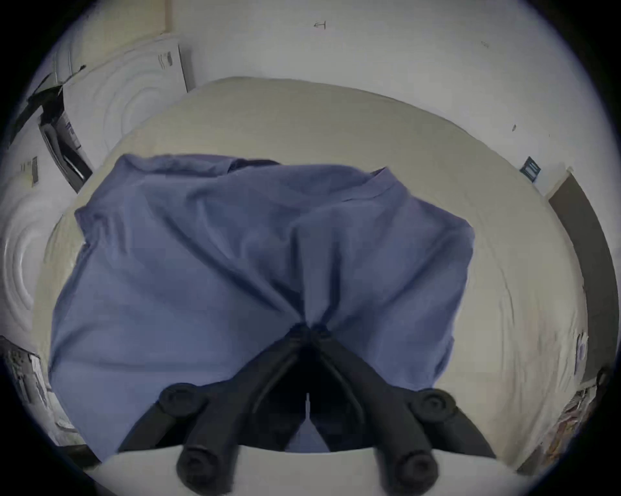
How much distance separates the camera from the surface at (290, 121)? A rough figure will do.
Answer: The depth is 26 cm.
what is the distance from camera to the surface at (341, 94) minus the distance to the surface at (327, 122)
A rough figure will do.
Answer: 16 cm.
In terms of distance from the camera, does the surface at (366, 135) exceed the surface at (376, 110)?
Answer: No
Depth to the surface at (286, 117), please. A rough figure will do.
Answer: The depth is 28 cm.
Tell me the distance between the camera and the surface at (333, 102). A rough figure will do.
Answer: It's 36 cm away.
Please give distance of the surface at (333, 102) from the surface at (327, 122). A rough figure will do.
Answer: roughly 17 cm
